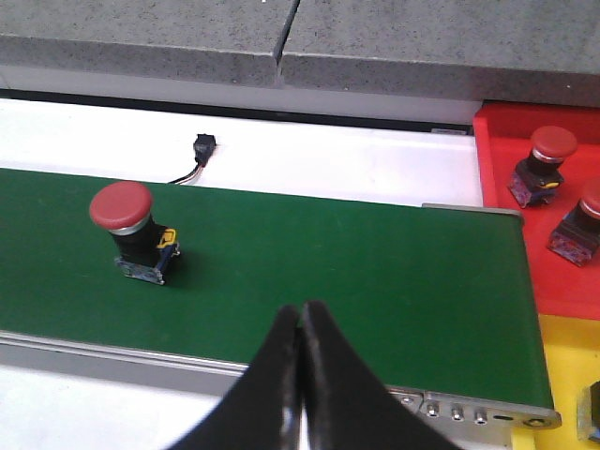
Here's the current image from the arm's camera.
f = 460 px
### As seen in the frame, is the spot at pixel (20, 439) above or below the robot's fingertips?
below

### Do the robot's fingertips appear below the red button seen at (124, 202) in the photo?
yes

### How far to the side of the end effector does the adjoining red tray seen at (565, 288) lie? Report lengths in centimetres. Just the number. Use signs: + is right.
22.2

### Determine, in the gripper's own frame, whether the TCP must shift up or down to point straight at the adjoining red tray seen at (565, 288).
down

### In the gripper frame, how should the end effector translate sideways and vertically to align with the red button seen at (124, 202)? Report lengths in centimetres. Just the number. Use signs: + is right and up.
(-11.3, -2.4)

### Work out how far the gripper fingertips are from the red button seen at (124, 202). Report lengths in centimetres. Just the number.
21.2

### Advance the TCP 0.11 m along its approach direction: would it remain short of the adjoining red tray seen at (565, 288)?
yes

